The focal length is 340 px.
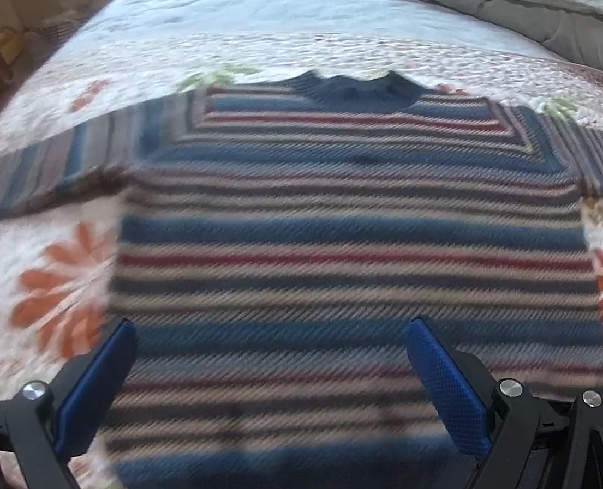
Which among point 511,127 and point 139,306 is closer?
point 139,306

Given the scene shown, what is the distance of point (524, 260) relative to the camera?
0.28 meters

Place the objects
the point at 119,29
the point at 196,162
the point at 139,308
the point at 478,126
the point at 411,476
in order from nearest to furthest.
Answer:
the point at 411,476 < the point at 139,308 < the point at 196,162 < the point at 478,126 < the point at 119,29

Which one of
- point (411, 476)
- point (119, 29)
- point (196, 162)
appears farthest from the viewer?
point (119, 29)

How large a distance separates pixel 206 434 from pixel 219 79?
0.47 m

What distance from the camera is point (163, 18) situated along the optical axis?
63.9 centimetres

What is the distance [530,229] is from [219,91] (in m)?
0.42

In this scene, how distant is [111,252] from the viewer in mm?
271

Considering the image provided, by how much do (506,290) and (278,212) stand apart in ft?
0.76

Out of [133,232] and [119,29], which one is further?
[119,29]

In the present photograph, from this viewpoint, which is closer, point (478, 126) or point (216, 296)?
point (216, 296)

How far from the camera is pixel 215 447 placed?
0.695 feet

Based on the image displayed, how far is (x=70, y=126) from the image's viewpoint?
40.0 cm

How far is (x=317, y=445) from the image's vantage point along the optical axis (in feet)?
0.70

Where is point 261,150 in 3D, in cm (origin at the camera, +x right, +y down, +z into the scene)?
(-4.4, -10.3, 35.8)

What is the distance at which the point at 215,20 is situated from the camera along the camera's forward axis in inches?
24.43

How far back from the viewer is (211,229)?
0.30m

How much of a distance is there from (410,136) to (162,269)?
0.31 metres

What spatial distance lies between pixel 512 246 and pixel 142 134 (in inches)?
17.23

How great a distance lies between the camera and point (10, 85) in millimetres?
1316

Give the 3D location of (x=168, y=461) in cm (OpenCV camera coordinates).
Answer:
(-9.6, 16.9, 20.3)

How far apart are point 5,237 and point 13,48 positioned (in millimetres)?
2139

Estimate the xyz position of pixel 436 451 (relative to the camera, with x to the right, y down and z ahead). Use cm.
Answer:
(10.7, 16.0, 20.9)
